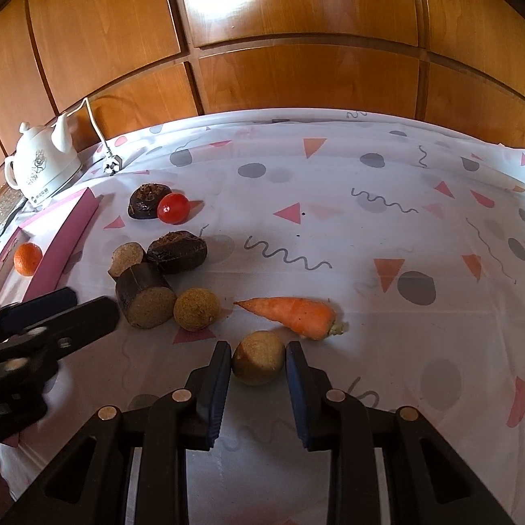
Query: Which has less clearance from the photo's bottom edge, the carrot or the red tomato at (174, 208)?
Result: The carrot.
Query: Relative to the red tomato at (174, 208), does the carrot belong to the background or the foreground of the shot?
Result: The foreground.
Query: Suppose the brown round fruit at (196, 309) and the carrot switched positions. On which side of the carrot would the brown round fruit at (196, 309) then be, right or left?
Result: Right.
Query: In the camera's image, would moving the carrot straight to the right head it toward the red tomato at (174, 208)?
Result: No.
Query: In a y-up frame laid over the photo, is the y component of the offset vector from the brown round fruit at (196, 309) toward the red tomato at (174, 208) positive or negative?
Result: Positive.
